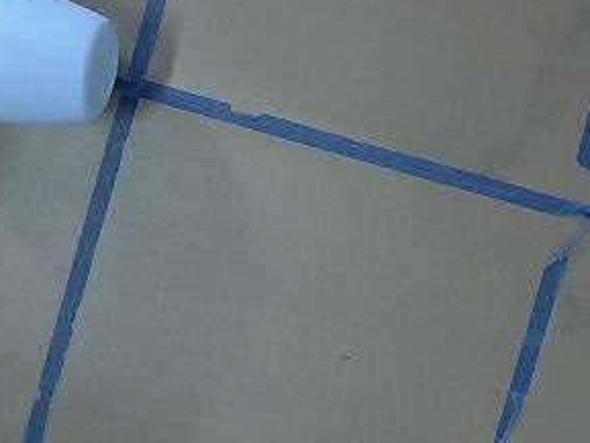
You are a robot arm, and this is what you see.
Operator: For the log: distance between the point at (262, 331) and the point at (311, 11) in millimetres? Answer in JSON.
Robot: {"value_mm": 174}
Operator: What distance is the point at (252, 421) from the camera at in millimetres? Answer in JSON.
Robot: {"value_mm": 530}
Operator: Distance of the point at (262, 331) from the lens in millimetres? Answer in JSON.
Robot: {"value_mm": 525}
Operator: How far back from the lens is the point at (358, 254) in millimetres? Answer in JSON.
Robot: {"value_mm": 511}
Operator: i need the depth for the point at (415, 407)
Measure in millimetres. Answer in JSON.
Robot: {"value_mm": 513}
